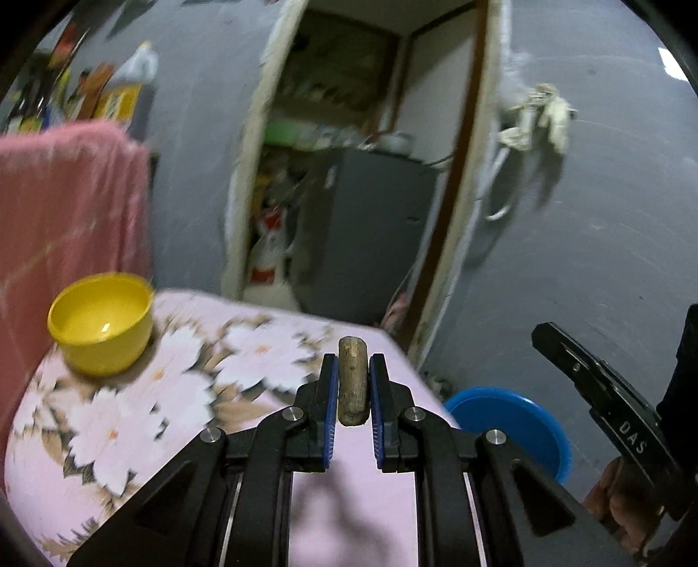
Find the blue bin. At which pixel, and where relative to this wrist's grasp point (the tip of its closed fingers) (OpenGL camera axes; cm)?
(510, 425), offset (33.0, -23.6, -30.0)

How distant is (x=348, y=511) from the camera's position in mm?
149

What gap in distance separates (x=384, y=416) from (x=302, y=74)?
6.861ft

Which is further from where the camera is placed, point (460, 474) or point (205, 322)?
point (205, 322)

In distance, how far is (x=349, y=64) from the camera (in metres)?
1.44

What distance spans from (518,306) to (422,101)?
51.79 inches

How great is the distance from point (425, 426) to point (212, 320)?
28.9 centimetres

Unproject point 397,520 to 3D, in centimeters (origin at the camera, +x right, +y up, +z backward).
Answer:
(3.5, -17.1, -14.6)

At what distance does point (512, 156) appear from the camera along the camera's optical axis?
0.70m

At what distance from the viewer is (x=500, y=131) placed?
0.69 metres

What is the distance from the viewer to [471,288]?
948mm

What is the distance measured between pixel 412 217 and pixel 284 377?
1.09 meters

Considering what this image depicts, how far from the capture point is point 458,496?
0.149ft

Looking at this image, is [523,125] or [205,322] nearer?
[205,322]

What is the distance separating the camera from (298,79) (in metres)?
1.40

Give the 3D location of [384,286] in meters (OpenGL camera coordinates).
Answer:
(0.164, 0.035, -1.297)

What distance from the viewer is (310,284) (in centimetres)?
124.5

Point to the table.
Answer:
(130, 418)

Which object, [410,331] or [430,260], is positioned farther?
[410,331]

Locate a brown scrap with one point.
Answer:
(351, 380)
